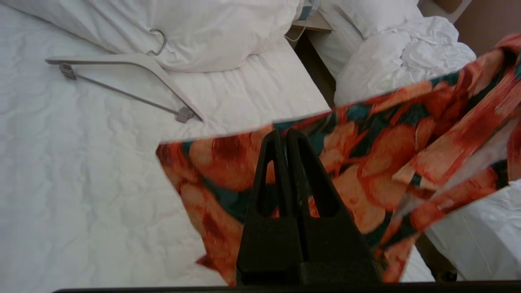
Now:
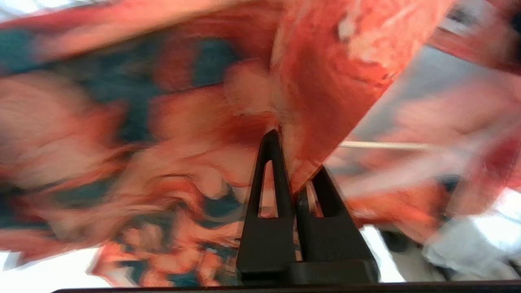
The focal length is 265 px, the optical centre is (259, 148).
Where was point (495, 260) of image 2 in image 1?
out of view
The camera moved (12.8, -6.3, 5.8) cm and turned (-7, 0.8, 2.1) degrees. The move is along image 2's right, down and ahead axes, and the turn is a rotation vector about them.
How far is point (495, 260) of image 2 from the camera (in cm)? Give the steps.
In image 1: out of view, so can't triangulate
Depth by eye ≈ 92.0 cm
